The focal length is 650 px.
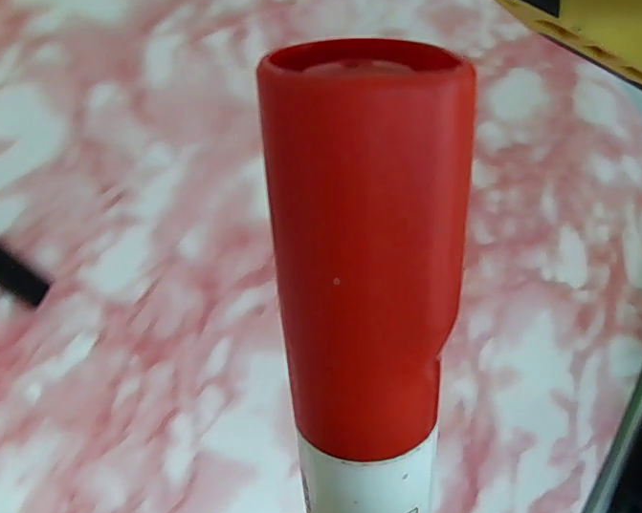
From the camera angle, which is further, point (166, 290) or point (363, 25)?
point (363, 25)

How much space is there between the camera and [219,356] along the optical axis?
0.286 meters

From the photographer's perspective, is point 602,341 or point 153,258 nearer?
point 153,258

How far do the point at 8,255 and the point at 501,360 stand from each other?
278 mm

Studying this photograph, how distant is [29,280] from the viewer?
0.786 ft

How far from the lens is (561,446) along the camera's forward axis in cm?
37.9

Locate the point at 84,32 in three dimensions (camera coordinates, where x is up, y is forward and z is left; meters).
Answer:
(0.112, 0.297, 0.121)

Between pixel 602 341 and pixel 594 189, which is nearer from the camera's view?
pixel 602 341

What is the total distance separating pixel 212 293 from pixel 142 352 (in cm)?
4.5

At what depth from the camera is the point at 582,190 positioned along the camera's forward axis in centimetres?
47.9

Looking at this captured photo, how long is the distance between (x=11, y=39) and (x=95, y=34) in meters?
0.045

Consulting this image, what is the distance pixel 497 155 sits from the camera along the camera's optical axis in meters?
0.433

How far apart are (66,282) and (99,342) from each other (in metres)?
0.029

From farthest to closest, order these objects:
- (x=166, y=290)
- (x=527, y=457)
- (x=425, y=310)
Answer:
(x=527, y=457), (x=166, y=290), (x=425, y=310)

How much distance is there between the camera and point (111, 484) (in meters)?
0.242

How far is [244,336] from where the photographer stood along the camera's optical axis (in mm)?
295

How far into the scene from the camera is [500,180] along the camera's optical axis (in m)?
0.426

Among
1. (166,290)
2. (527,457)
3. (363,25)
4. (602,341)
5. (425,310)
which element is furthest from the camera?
(602,341)

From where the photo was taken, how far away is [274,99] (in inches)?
1.94

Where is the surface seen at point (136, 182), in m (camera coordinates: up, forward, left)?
(0.033, 0.290, 0.086)

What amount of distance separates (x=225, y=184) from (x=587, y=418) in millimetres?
282

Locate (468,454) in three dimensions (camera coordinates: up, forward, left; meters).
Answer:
(-0.110, 0.340, -0.080)
